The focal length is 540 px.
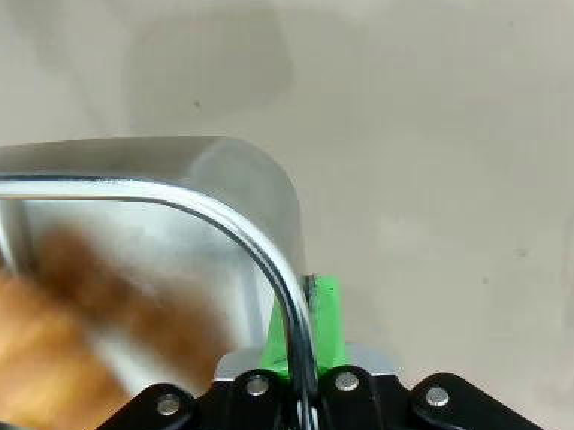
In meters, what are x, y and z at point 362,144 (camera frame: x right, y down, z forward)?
(0.037, -0.035, 0.267)

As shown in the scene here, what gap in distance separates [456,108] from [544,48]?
0.054m

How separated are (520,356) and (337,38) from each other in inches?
8.04

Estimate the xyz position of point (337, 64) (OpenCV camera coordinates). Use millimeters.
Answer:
(24, -73, 257)

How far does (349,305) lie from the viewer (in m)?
0.299

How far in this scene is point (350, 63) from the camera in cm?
25.6

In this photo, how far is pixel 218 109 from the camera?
278 millimetres

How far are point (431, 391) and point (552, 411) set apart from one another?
246 mm

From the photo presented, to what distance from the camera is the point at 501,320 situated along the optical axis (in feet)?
0.925

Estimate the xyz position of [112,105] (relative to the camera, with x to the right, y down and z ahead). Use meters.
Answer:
(-0.098, -0.061, 0.290)

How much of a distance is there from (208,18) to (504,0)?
0.484ft

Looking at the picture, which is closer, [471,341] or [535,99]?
[535,99]

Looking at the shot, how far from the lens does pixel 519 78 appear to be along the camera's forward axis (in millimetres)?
241

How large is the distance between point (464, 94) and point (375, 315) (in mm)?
129

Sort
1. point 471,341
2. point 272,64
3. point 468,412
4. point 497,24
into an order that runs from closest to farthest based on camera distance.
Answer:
point 468,412
point 497,24
point 272,64
point 471,341

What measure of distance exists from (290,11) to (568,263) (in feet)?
0.645

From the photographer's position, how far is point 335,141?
27.0 centimetres

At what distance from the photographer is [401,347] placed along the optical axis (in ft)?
0.988

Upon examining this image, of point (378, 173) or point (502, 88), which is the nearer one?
point (502, 88)

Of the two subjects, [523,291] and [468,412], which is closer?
[468,412]

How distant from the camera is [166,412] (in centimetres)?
10.5

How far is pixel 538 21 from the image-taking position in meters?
0.230

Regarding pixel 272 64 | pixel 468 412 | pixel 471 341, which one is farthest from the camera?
pixel 471 341
